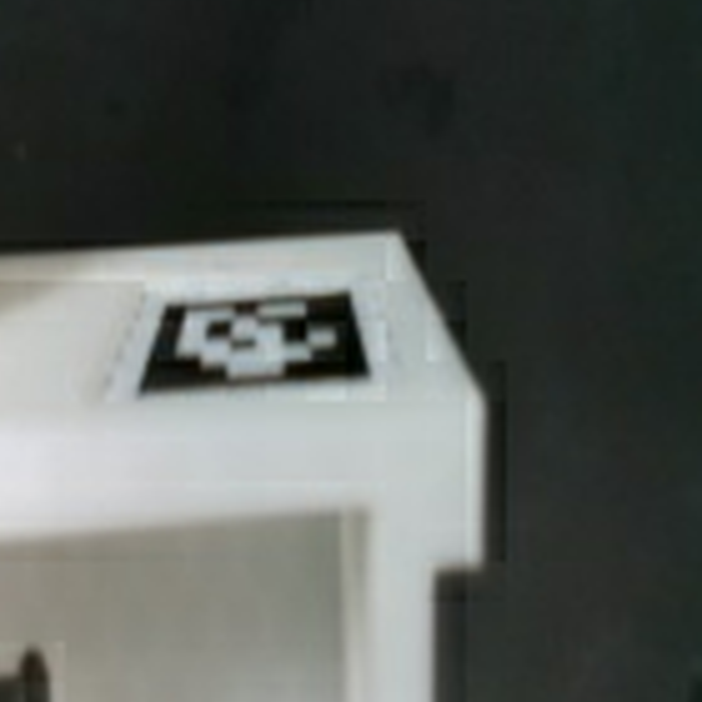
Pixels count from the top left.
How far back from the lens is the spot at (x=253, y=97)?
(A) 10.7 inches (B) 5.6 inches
(B) 5.6 inches
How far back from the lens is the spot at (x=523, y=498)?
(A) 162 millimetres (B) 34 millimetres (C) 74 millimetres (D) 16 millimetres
(A) 162 millimetres
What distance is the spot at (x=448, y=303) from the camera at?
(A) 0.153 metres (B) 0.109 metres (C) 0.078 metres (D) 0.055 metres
(A) 0.153 metres
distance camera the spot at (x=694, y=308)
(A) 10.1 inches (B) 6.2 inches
(B) 6.2 inches
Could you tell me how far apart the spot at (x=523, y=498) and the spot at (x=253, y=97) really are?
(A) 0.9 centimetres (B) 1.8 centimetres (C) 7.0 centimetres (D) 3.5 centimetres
(C) 7.0 centimetres
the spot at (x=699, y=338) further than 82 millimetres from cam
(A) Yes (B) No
(A) Yes
